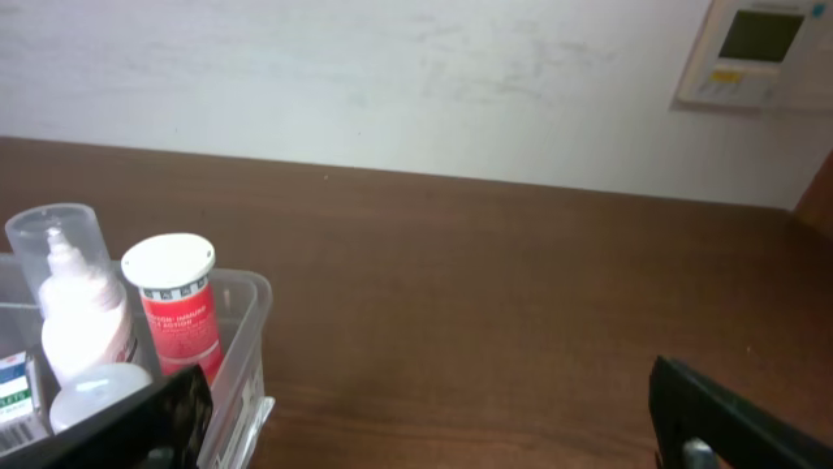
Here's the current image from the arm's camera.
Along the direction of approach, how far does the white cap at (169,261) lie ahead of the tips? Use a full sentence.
The forward offset of the white cap at (169,261) from the gripper's fingertips along the gripper's pointing direction is 3.2 in.
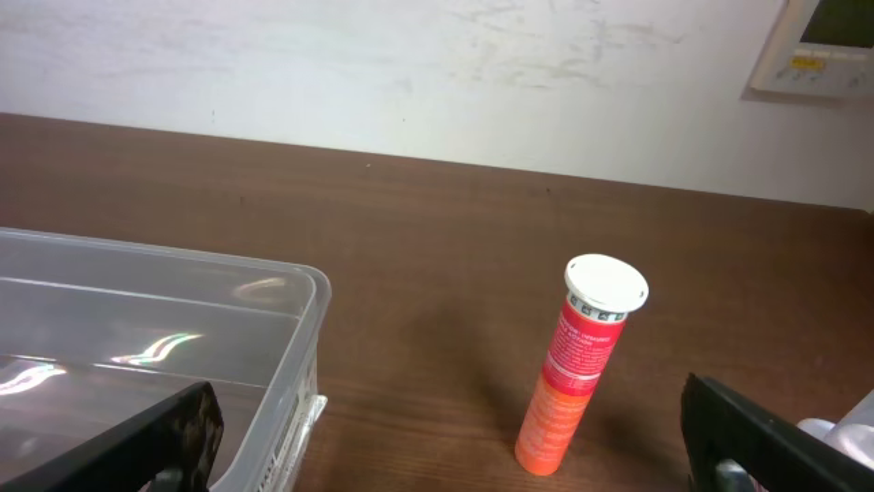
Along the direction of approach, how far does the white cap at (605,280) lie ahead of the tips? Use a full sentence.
The forward offset of the white cap at (605,280) from the gripper's fingertips along the gripper's pointing direction is 3.6 in.
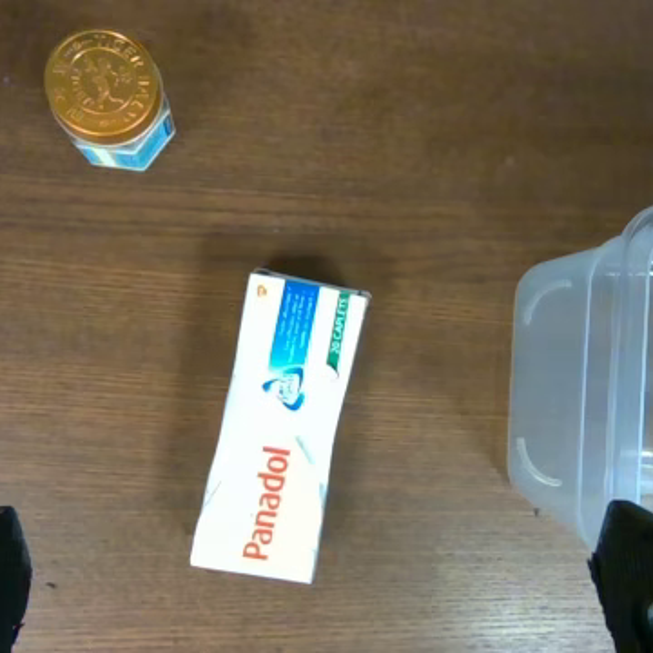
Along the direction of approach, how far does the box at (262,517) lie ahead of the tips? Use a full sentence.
The forward offset of the box at (262,517) from the gripper's fingertips along the gripper's pointing direction is 4.2 in.
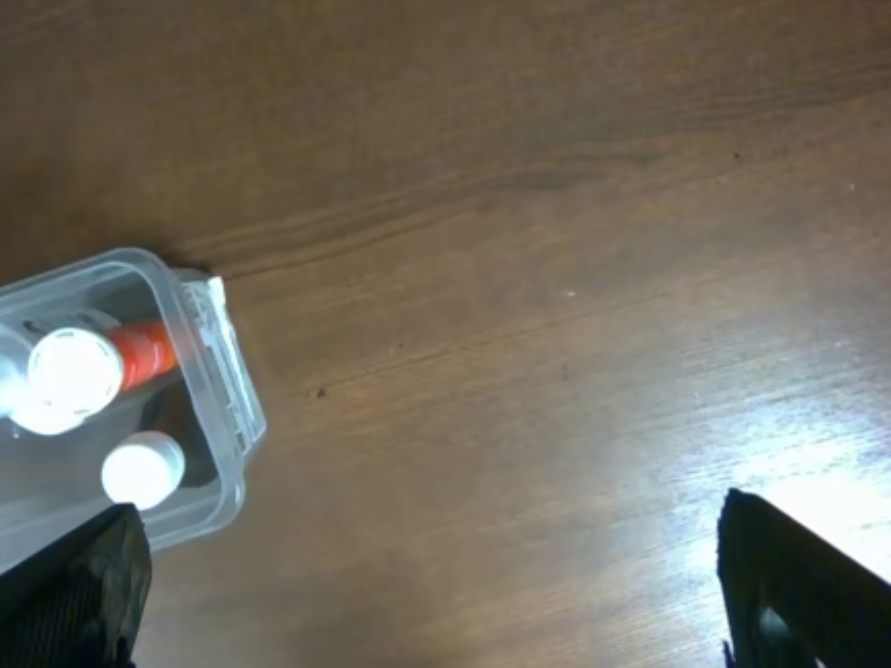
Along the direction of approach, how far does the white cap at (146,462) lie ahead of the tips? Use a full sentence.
The forward offset of the white cap at (146,462) from the gripper's fingertips along the gripper's pointing direction is 6.2 in.
